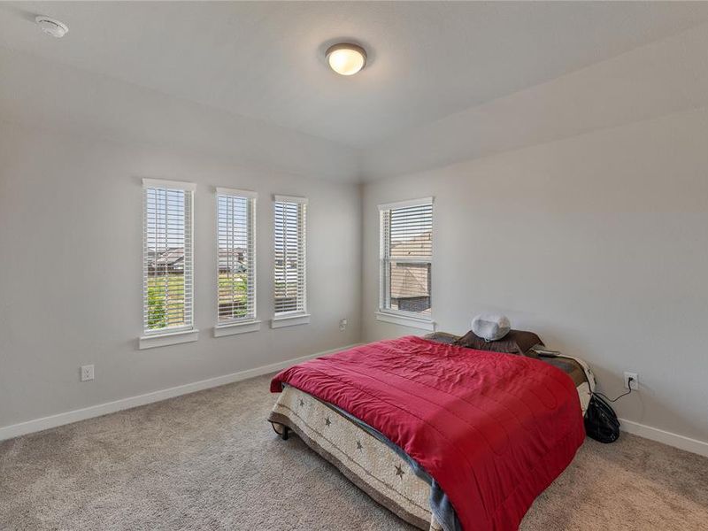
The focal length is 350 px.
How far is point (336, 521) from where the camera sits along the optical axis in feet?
5.94

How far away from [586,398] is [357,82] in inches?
116

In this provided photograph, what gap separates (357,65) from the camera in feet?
7.49

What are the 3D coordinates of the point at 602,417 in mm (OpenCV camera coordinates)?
(1851, 1129, 2539)

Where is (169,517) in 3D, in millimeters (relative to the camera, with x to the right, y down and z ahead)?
(-956, 1310, 1878)

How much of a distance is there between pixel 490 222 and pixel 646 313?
1499 mm

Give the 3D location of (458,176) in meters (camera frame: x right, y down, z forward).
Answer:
(1.15, -0.97, 3.79)

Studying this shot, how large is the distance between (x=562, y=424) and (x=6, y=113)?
433cm

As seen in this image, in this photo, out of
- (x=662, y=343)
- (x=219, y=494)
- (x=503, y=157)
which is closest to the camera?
(x=219, y=494)

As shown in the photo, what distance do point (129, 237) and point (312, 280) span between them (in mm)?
2002

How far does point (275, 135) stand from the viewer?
3.60 metres

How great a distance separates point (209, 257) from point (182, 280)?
33 centimetres

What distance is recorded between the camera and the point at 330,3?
6.15ft

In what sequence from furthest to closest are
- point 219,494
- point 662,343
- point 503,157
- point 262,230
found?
point 262,230
point 503,157
point 662,343
point 219,494

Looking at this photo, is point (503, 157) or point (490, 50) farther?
point (503, 157)

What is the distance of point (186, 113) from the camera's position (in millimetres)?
3056

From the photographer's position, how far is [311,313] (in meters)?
4.49

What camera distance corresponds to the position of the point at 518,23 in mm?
1946

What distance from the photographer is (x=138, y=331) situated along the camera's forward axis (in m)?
3.29

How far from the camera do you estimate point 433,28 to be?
2029 mm

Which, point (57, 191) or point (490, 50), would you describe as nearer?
point (490, 50)

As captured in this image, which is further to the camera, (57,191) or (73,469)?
(57,191)

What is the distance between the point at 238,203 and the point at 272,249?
625mm
